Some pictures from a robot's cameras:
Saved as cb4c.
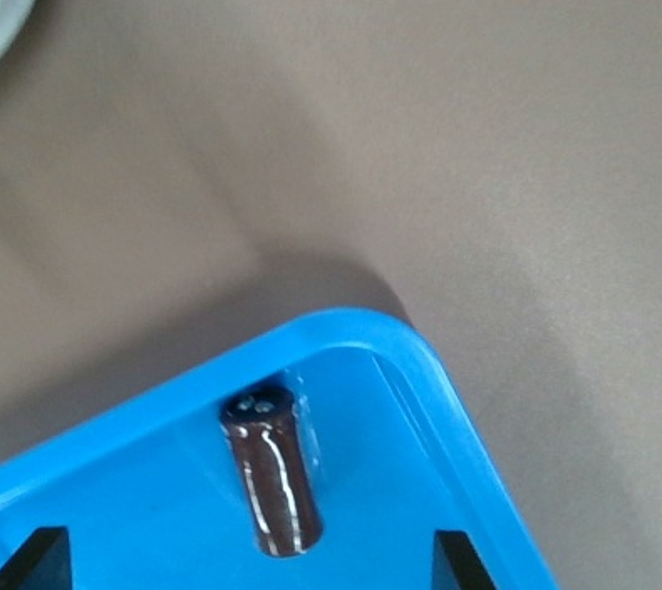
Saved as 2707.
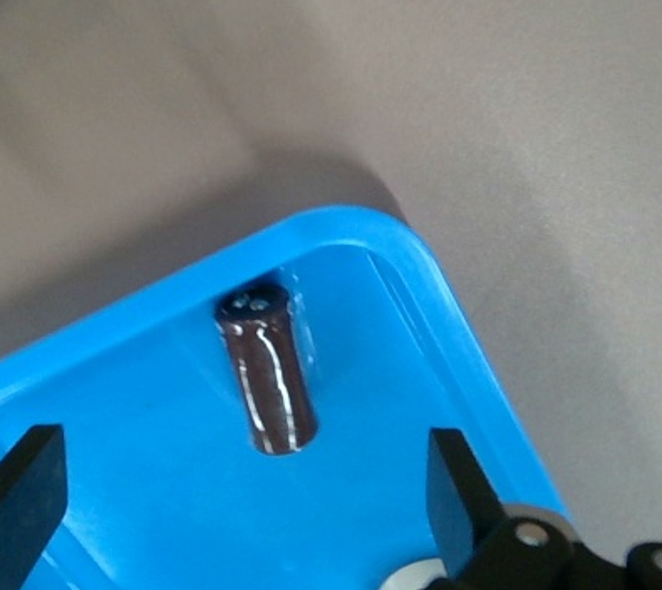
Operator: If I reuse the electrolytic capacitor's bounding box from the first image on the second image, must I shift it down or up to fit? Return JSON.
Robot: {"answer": "up"}
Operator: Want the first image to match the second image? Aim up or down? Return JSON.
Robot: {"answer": "down"}
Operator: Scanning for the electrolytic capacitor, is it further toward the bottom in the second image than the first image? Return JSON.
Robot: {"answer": "no"}
